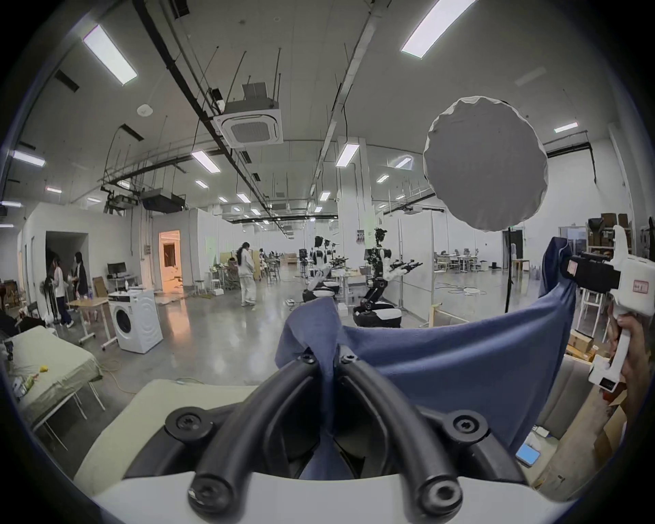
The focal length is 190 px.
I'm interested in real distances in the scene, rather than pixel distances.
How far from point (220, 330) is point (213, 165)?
144.80 inches

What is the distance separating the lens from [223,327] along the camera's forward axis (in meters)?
3.111

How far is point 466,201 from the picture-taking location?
995mm

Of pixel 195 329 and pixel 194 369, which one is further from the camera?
pixel 195 329

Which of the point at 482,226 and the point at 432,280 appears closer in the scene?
the point at 482,226

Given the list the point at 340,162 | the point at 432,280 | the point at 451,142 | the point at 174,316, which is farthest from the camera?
the point at 340,162

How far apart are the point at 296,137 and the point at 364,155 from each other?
240.1 centimetres

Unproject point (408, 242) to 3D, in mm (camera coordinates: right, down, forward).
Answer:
(1425, -369, 3216)

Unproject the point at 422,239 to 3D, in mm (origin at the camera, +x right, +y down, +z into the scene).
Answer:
(1493, -372, 2807)

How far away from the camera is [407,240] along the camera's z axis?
10.698ft

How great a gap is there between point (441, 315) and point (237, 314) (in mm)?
4001

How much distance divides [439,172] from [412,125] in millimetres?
5435

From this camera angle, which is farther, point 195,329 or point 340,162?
point 340,162

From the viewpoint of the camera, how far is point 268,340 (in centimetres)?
268.5

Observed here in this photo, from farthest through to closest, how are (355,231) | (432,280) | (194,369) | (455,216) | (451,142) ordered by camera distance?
(355,231)
(432,280)
(194,369)
(455,216)
(451,142)

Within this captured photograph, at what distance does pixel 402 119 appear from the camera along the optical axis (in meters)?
4.434

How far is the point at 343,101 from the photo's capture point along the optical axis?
3.040m

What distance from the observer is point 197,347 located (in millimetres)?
2256

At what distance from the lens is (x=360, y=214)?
20.431ft

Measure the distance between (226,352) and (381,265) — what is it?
246.6cm

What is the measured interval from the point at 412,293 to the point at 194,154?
16.902ft

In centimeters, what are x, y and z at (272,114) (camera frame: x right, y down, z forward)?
(-81.4, -217.5, 221.5)

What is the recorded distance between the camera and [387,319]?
8.507ft
